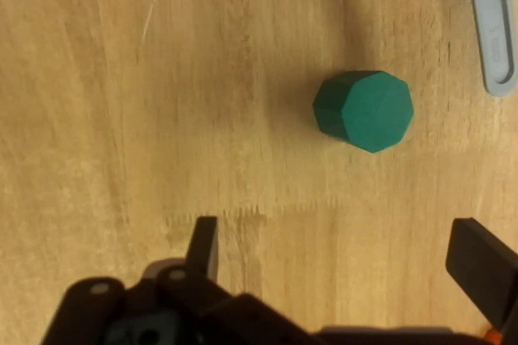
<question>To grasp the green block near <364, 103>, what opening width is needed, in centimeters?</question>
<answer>about 5.0 cm</answer>
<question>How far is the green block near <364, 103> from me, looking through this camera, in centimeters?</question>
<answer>about 20.8 cm</answer>
